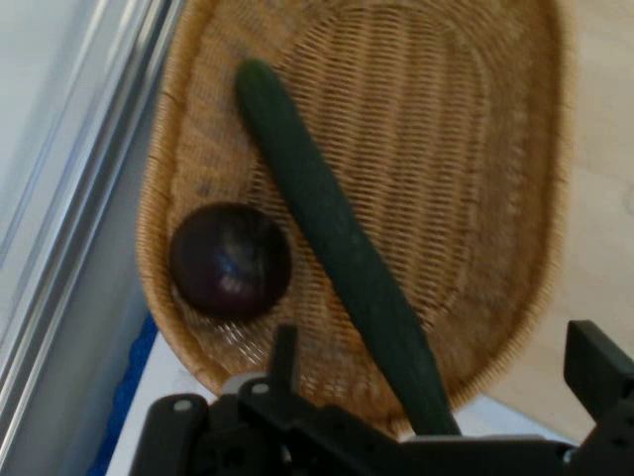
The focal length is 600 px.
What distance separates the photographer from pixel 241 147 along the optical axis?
1.498ft

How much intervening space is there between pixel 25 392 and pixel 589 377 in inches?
20.46

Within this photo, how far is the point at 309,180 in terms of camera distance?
1.275ft

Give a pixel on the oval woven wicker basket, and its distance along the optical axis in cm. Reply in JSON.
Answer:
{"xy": [495, 149], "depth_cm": 41.3}

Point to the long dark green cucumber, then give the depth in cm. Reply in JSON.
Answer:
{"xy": [337, 249], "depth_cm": 36.7}

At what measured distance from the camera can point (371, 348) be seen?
0.35 m

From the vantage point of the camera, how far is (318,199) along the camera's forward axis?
0.38 metres

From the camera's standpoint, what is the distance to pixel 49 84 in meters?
0.53

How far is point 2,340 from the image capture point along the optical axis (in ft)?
1.68

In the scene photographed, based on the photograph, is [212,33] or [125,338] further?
[125,338]

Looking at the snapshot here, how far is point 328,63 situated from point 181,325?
225 mm

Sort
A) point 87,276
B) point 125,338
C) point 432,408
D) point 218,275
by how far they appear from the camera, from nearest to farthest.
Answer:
point 432,408
point 218,275
point 87,276
point 125,338

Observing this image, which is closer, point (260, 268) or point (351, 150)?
point (260, 268)

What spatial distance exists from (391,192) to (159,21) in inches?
11.53

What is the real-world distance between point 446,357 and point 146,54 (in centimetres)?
38.5

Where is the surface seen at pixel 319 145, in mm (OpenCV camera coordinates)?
(1, -69, 447)

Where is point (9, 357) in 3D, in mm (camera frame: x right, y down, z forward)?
(-262, 102, 515)

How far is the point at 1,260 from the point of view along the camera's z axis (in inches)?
20.23

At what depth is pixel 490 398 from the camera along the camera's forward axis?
393 millimetres
